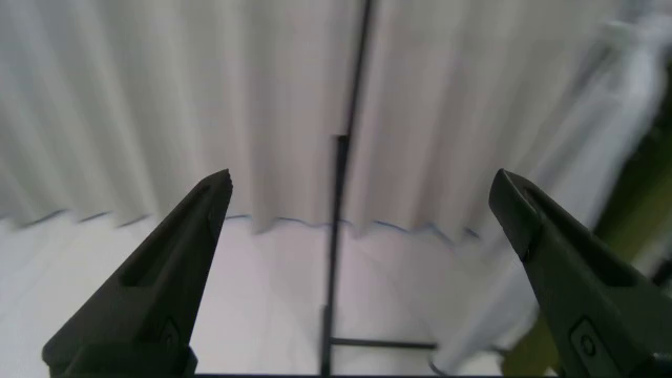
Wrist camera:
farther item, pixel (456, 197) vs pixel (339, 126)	pixel (456, 197)
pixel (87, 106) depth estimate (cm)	110
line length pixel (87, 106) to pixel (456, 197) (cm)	137
